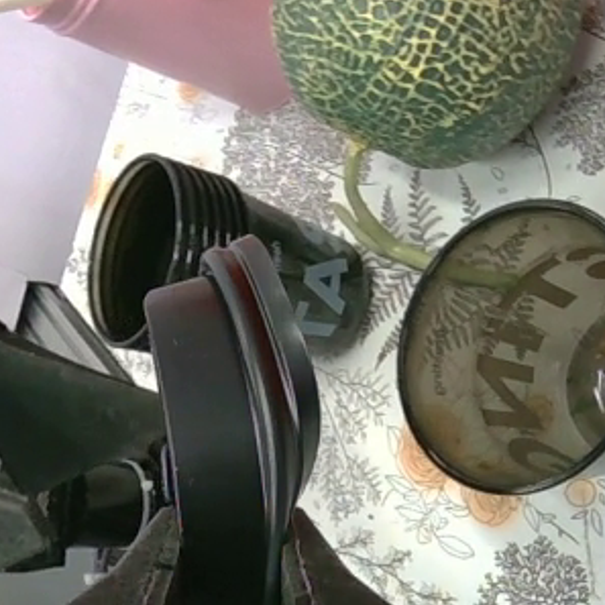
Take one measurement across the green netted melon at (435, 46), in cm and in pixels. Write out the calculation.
Physical size: about 11.1 cm
Edges: (278, 46), (573, 46)
Apparent size = 573 - 278 = 295 px
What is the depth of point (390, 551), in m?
0.395
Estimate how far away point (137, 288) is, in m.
0.410
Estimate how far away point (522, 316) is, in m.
0.294
